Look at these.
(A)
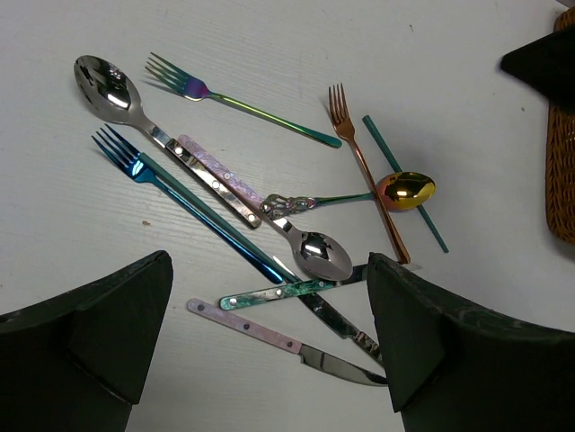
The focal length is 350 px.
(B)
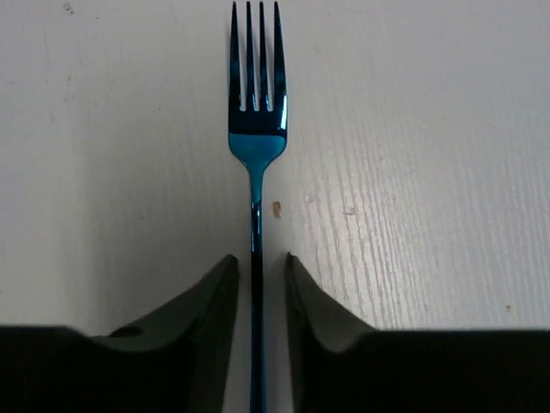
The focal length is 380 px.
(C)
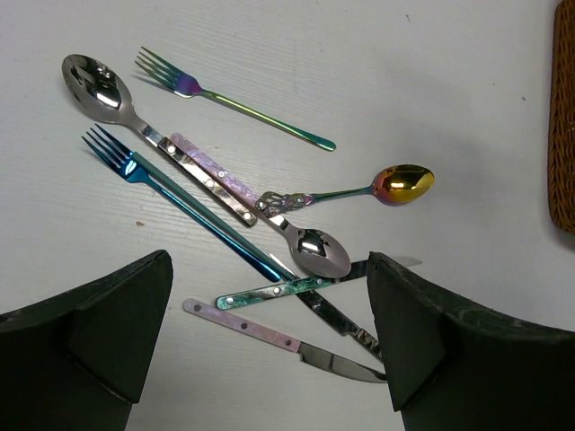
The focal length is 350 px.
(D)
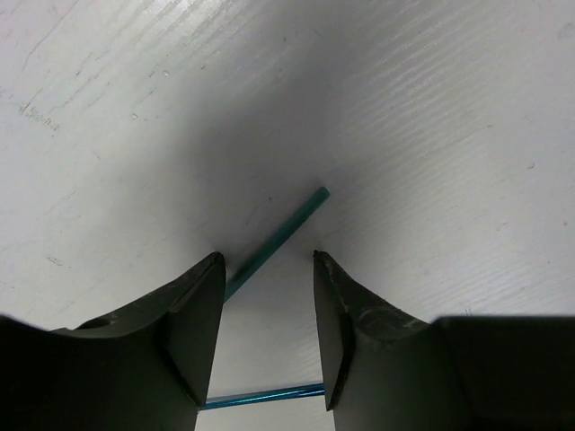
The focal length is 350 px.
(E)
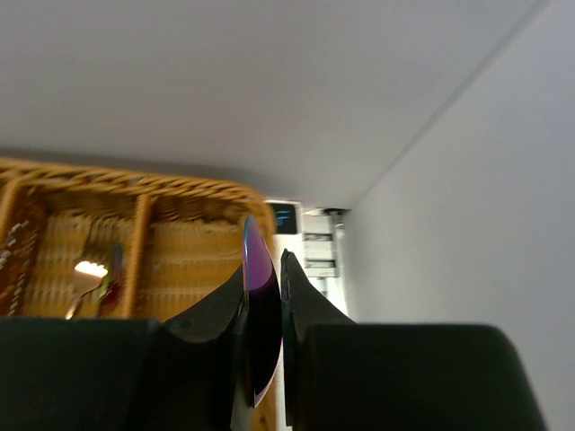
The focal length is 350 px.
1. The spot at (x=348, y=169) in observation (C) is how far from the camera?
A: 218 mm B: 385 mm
B: 385 mm
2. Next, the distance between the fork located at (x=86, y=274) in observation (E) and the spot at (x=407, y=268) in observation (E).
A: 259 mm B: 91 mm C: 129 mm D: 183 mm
A: 259 mm
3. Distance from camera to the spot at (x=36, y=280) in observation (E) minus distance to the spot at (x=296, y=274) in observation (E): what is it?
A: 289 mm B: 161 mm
B: 161 mm
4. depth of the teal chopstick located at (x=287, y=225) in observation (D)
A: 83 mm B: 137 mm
B: 137 mm
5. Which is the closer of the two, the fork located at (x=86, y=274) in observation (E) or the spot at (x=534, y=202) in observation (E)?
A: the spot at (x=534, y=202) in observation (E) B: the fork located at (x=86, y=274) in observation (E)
A: the spot at (x=534, y=202) in observation (E)
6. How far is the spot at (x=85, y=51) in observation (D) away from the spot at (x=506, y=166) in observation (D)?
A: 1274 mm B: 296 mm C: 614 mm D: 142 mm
D: 142 mm
